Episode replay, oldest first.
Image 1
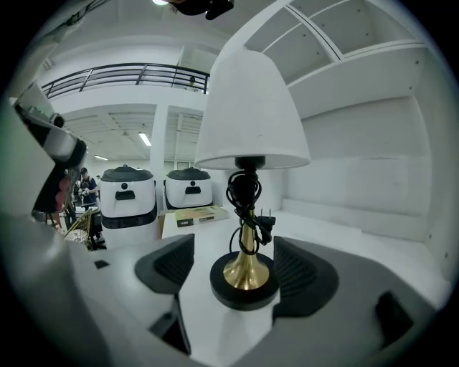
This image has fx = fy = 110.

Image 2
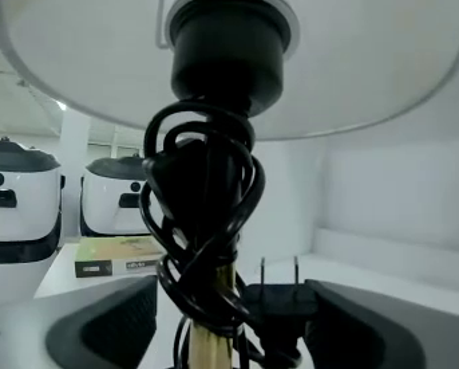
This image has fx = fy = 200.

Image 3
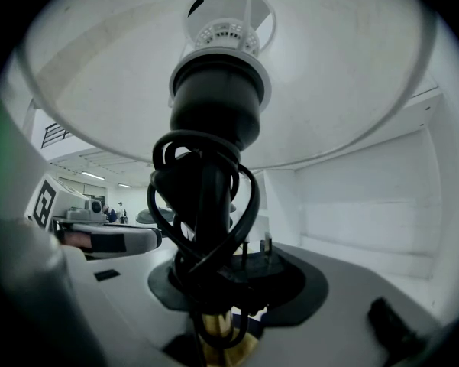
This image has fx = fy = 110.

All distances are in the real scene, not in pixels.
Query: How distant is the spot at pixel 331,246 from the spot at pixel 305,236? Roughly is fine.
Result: roughly 7 in
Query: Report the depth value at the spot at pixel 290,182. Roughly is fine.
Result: roughly 26 in
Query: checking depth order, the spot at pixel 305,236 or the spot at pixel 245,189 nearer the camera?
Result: the spot at pixel 305,236
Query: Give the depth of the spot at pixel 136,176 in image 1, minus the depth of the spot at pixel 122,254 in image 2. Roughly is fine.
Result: 16 in
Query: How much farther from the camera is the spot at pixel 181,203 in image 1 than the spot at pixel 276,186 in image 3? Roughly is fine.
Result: 18 in
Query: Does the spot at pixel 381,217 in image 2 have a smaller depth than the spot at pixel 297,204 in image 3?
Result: yes
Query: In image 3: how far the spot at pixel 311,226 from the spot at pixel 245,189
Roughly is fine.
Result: roughly 21 in
